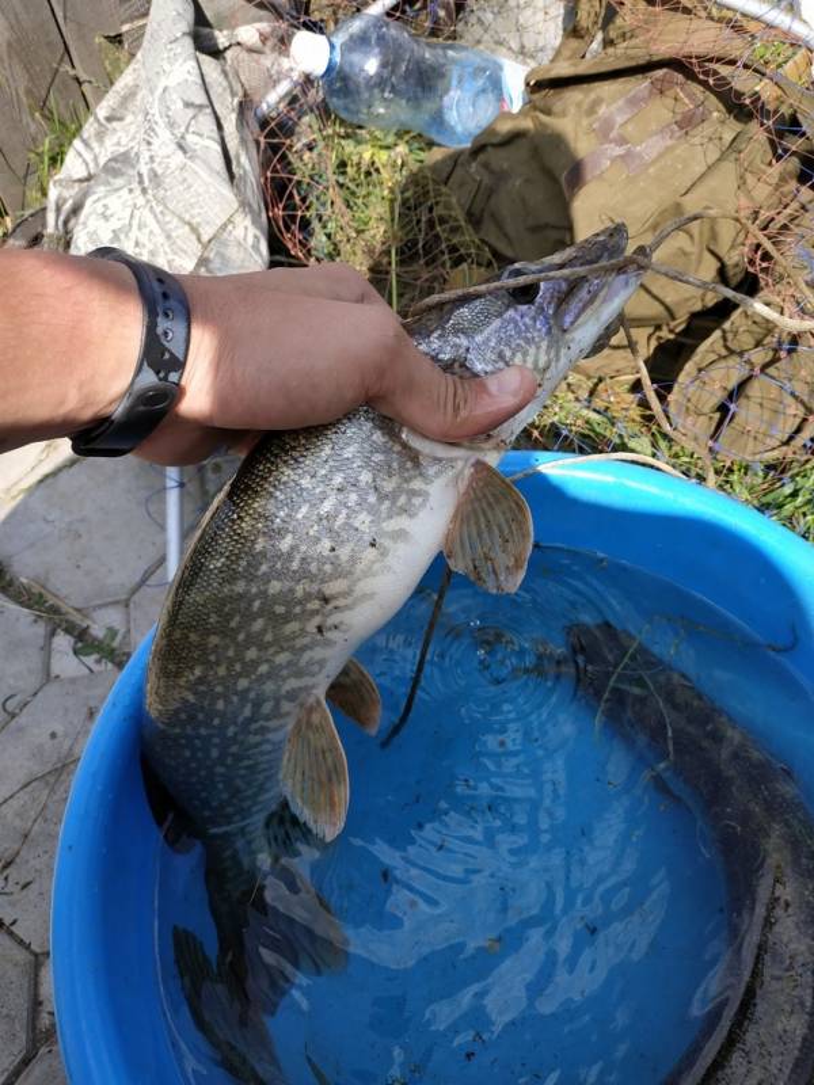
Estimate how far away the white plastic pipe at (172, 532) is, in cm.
54.3
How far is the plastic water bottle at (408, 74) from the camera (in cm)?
75.9
